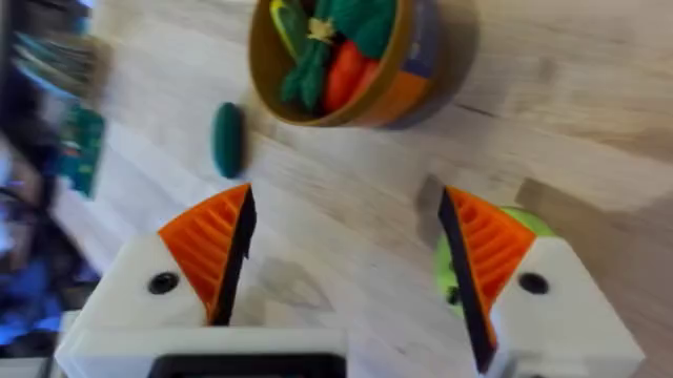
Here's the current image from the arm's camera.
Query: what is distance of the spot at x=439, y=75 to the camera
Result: around 325 mm
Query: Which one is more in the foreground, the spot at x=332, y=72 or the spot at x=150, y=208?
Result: the spot at x=332, y=72
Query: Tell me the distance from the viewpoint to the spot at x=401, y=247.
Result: around 341 mm
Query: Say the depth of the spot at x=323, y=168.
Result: around 398 mm
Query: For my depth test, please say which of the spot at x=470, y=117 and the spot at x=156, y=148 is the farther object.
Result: the spot at x=156, y=148
